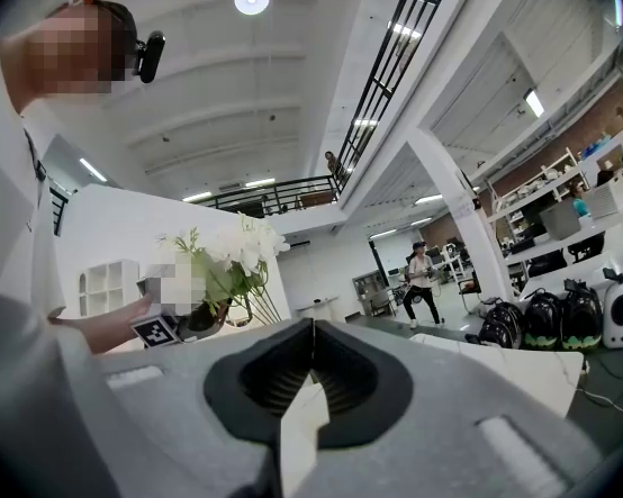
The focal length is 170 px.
| depth to point (165, 133) (m) | 3.84 |
| camera-to-point (225, 94) distance (m) | 3.58 |
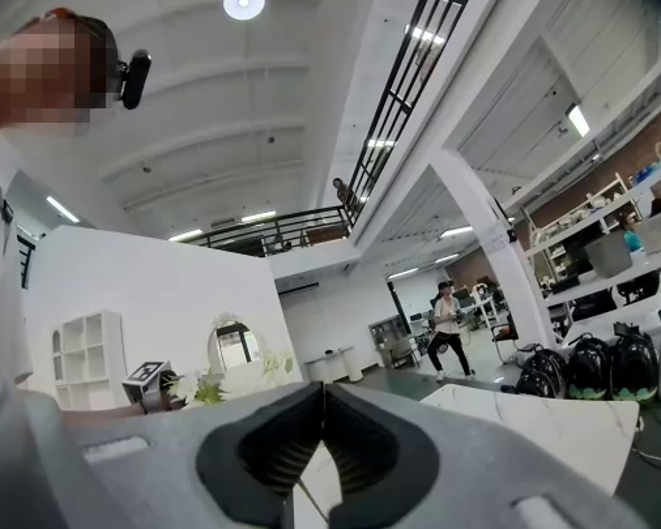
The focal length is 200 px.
| depth to point (460, 127) (m) | 1.51 |
| camera-to-point (426, 180) distance (m) | 2.23 |
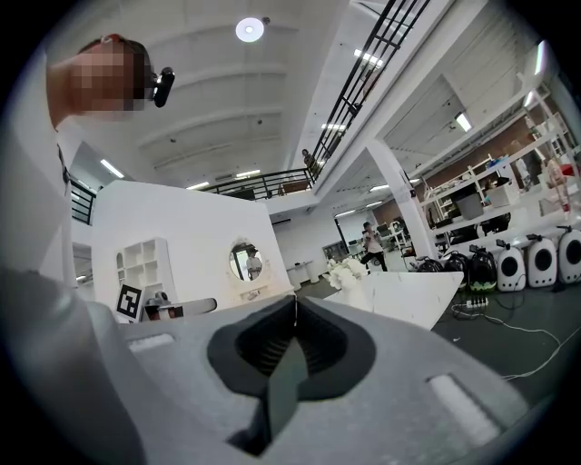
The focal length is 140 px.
| depth to point (240, 279) (m) | 1.91 |
| camera-to-point (389, 133) distance (m) | 2.10 |
